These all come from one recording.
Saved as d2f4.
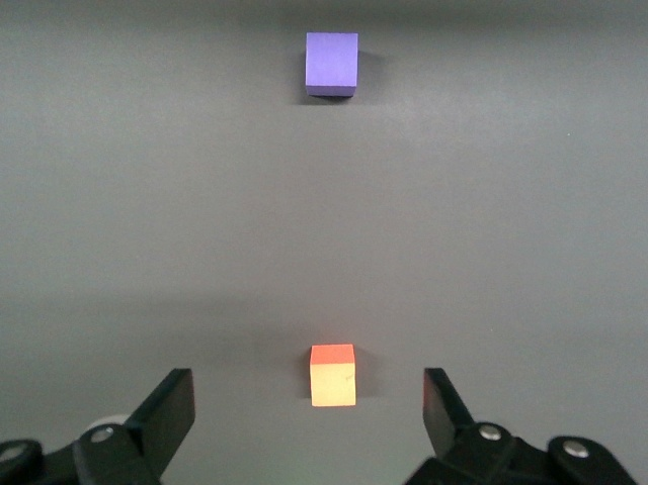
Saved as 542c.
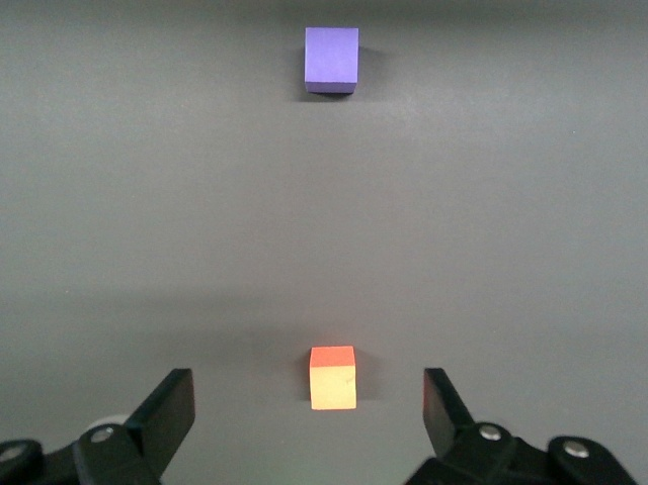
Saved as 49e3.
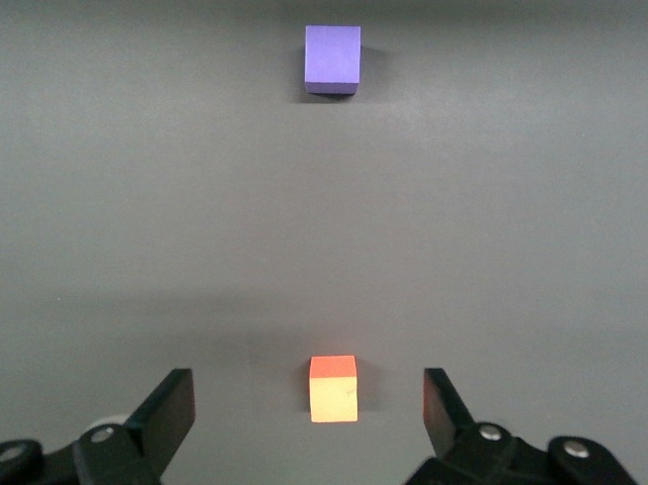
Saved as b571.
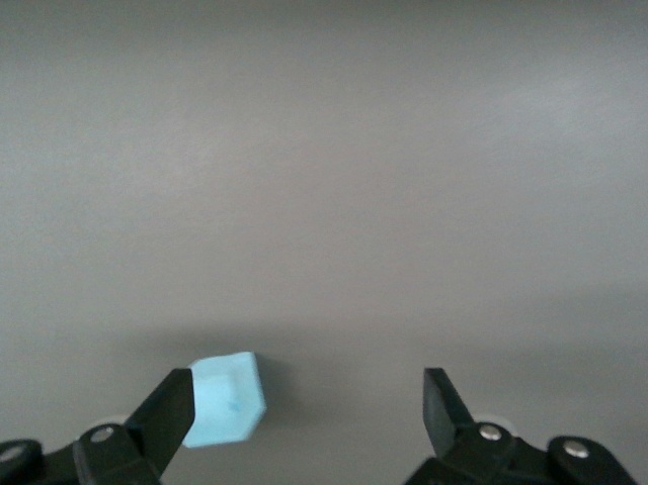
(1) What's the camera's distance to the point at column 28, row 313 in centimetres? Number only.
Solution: 42.4
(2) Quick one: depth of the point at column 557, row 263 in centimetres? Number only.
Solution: 36.0
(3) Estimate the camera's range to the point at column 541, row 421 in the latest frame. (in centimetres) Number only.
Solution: 37.3
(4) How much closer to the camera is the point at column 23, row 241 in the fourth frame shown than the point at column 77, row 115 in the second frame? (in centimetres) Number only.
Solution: 10.0
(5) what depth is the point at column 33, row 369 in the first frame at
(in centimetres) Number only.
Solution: 59.4
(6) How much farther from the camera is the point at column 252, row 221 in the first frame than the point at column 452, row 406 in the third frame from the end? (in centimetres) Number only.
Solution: 43.4
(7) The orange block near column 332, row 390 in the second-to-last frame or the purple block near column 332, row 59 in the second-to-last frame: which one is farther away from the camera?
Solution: orange block
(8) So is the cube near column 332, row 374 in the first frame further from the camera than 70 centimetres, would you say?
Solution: No.
